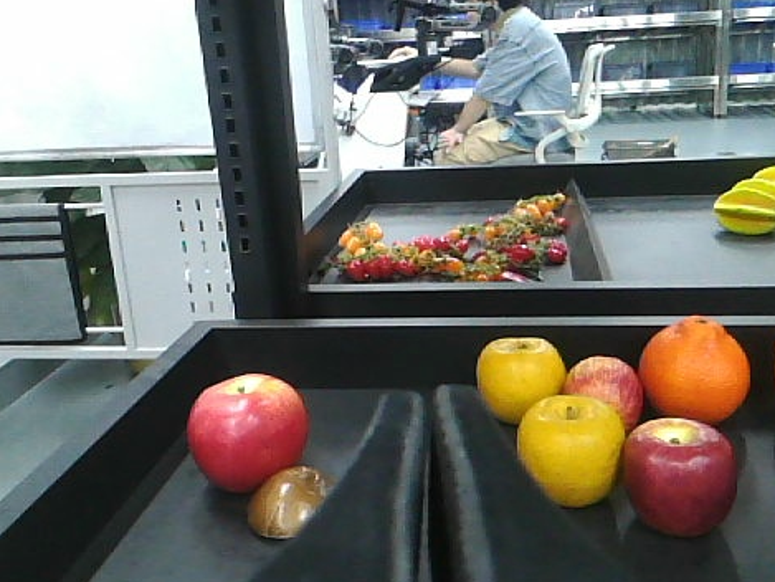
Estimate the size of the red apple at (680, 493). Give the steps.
Actual size ≈ 8.2 cm
Edges: (680, 419), (680, 536)
Apparent size = 536 - 419 = 117 px
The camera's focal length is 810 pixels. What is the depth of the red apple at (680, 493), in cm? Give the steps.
Distance = focal length * actual size / apparent size = 810 * 8.2 / 117 = 56.8 cm
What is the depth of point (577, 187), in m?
1.57
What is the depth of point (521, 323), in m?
0.82
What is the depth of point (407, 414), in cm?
10.6
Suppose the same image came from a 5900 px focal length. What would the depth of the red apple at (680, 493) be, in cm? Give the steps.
Distance = focal length * actual size / apparent size = 5900 * 8.2 / 117 = 413.5 cm
